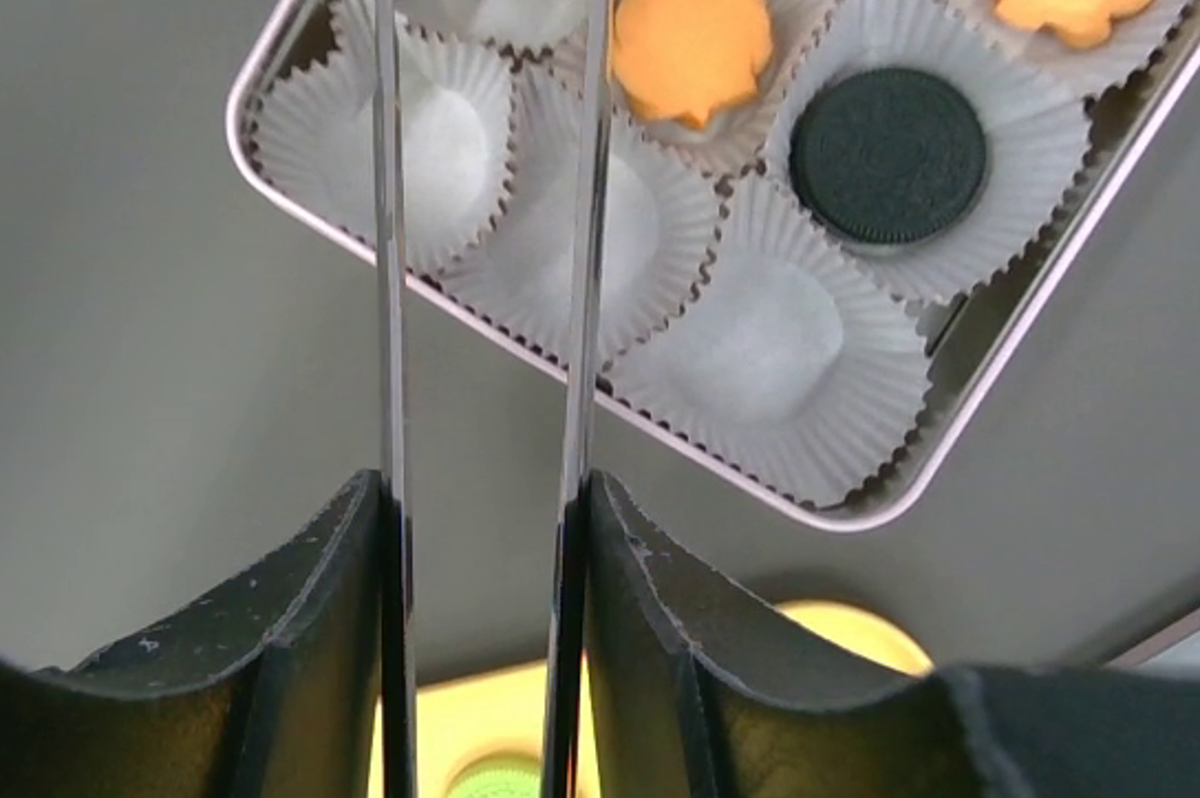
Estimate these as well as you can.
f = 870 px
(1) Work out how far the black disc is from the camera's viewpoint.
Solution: 22.0 centimetres.
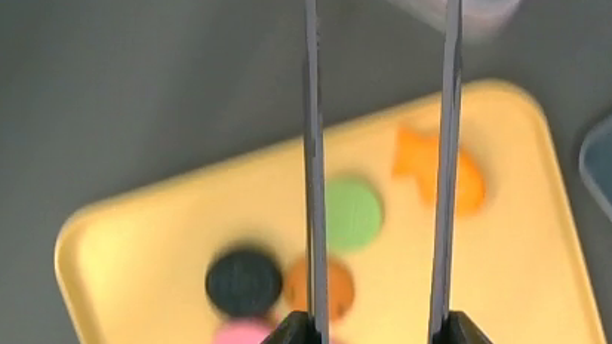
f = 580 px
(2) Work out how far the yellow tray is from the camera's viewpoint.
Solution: 35.9 centimetres.
